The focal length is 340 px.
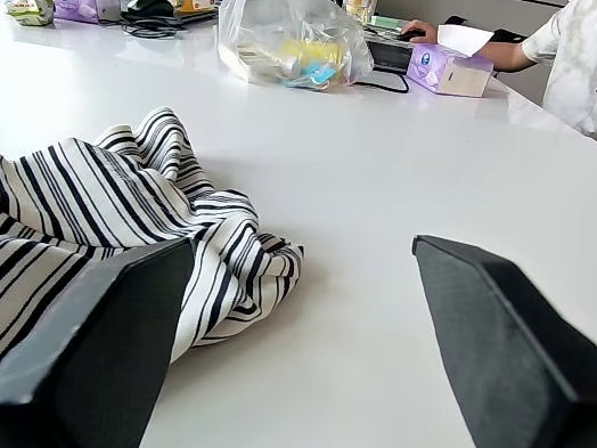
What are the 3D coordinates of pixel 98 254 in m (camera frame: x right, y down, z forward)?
(-0.097, 0.015, 0.172)

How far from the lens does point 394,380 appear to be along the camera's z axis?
152mm

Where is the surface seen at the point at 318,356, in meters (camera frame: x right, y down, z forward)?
(0.009, 0.060, 0.156)

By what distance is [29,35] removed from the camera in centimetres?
54.7

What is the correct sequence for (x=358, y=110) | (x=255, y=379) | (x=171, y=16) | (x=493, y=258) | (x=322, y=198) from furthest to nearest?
(x=171, y=16) → (x=358, y=110) → (x=322, y=198) → (x=255, y=379) → (x=493, y=258)

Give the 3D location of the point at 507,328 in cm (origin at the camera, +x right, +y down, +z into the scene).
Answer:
(3.6, 1.8, 5.9)

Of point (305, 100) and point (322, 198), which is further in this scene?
point (305, 100)

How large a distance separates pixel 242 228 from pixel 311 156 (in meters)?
0.176

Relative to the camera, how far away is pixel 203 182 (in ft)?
0.761

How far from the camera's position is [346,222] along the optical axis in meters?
0.246

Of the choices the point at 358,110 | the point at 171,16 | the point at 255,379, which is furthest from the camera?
the point at 171,16

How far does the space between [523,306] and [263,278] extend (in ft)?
0.388

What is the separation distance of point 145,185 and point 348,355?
0.143m

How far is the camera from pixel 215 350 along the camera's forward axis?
0.152 meters

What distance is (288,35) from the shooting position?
1.723ft

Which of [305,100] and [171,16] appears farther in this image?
[171,16]

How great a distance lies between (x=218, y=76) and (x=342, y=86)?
7.69 inches

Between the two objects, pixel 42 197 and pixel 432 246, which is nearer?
pixel 432 246

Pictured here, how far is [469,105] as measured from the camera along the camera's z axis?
1.888ft

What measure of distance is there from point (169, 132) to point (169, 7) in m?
0.702

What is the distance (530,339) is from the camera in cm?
5.5

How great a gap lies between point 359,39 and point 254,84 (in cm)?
20.8

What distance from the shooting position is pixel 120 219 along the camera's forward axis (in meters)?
0.184
